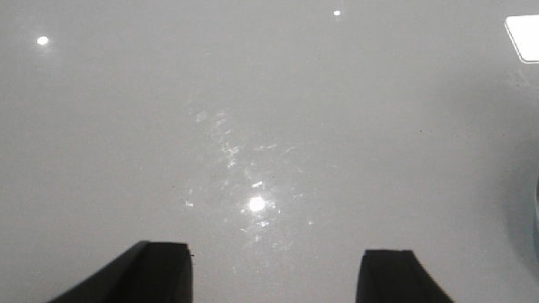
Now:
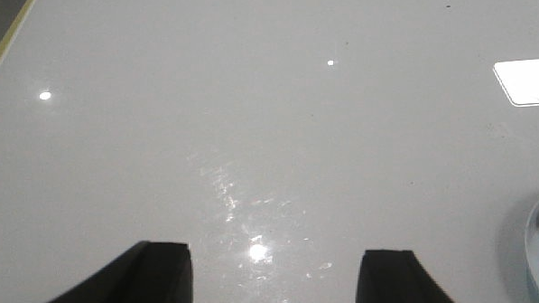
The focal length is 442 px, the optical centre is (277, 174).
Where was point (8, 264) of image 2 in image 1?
[4, 203]
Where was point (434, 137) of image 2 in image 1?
[445, 86]
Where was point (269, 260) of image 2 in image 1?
[272, 206]
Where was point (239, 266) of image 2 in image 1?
[241, 211]
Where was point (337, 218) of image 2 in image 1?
[342, 166]
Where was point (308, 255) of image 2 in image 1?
[311, 202]
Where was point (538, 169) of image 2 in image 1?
out of view
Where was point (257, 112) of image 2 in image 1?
[261, 56]
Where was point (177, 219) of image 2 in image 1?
[177, 162]
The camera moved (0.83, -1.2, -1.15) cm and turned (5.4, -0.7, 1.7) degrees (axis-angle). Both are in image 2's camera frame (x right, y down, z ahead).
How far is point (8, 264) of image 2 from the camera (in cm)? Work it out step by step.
Same point in image 1: (4, 203)
Lens distortion: small
With the camera's turn undone = (4, 203) rotated by (-5.4, 0.7, -1.7) degrees = (10, 253)
Parallax in y = 253 - 264 = -11 px
Pixels from centre = 253 - 174 = 79 px
Depth = (focal length * move down - pixels from centre * move ahead) / parallax = (442 * (-1.2) - 79 * (-1.15)) / (-11) = (-530.4 - (-90.85)) / (-11) = -439.55 / (-11) = 40.0 cm
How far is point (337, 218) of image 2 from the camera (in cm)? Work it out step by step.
Same point in image 1: (342, 166)
Lens distortion: small
With the camera's turn undone = (342, 166) rotated by (-5.4, 0.7, -1.7) degrees = (348, 206)
Parallax in y = 206 - 218 = -12 px
Pixels from centre = 206 - 174 = 32 px
Depth = (focal length * move down - pixels from centre * move ahead) / parallax = (442 * (-1.2) - 32 * (-1.15)) / (-12) = (-530.4 - (-36.8)) / (-12) = -493.6 / (-12) = 41.1 cm
